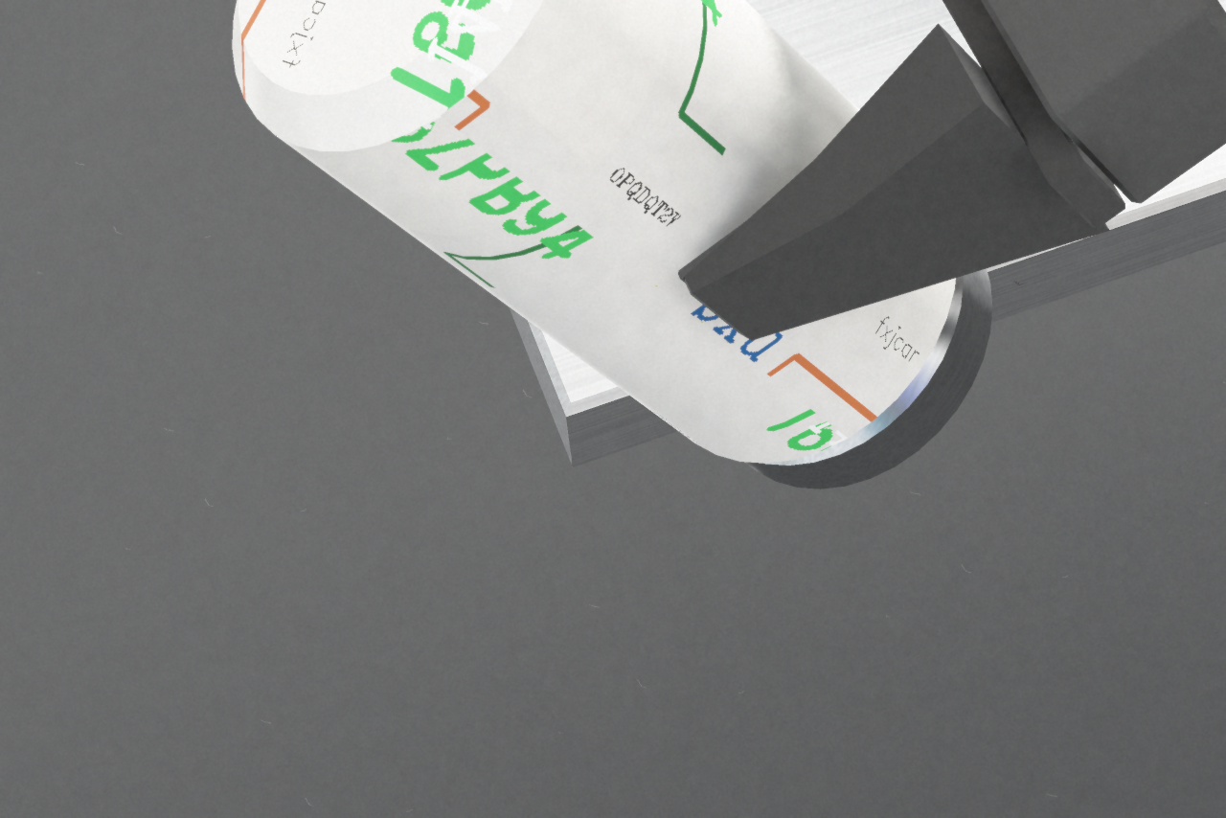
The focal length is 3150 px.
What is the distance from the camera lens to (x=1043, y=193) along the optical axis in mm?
470

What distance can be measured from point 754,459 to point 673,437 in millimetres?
928

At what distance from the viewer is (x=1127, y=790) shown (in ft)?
4.53

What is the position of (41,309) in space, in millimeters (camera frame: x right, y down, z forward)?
(-274, -48, 1514)

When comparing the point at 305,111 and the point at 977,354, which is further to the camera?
the point at 977,354

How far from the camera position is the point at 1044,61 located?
0.46m

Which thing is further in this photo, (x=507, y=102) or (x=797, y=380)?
(x=797, y=380)

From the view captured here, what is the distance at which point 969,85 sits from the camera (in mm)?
453

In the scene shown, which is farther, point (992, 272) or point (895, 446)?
point (992, 272)

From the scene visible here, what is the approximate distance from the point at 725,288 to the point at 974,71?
0.05 metres

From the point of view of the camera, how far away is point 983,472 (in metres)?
1.45

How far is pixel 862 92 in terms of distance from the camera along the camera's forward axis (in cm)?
73.7

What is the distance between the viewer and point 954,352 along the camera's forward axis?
1.767ft

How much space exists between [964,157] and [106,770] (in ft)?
3.30

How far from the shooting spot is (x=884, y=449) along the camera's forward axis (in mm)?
542

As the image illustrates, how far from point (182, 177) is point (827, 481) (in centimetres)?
103.2

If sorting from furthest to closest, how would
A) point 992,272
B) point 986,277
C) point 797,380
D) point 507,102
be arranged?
point 992,272 → point 986,277 → point 797,380 → point 507,102

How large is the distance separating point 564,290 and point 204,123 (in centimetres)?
109.6

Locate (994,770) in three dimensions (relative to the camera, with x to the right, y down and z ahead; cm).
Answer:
(16.8, 15.9, 138.6)

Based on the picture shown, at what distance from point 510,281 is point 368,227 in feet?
3.44

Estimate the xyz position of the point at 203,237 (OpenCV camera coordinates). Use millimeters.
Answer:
(-199, -83, 1528)

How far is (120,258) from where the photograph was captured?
1.52 metres

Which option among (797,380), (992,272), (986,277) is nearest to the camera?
(797,380)
